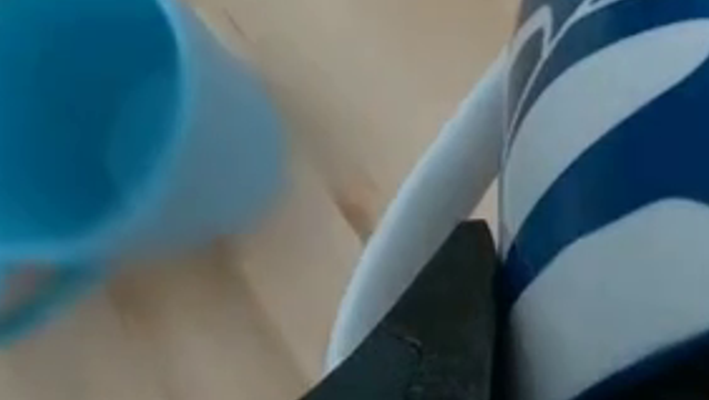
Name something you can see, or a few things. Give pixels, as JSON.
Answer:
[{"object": "white handle", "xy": [418, 222]}]

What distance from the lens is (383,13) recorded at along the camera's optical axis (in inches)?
12.14

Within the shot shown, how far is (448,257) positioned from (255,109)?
7.36 inches

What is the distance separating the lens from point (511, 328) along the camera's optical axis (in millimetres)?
80

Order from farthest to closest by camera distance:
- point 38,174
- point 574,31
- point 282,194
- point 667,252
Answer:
point 282,194 > point 38,174 > point 574,31 > point 667,252

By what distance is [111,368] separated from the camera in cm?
32.1

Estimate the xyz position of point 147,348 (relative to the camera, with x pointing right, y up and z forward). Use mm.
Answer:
(-75, -54, 318)

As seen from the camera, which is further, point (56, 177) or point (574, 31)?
point (56, 177)

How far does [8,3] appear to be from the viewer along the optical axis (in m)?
0.249

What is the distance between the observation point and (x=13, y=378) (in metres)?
0.331

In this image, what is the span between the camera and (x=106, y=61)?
297 millimetres

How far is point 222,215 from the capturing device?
27.8cm

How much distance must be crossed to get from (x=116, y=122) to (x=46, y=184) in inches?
1.79

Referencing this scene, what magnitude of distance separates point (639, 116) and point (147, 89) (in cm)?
26.9

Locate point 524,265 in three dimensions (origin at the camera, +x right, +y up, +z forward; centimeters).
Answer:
(1.7, -0.6, 8.1)

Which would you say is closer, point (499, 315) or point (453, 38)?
point (499, 315)

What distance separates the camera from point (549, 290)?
76 millimetres

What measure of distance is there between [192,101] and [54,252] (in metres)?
0.052
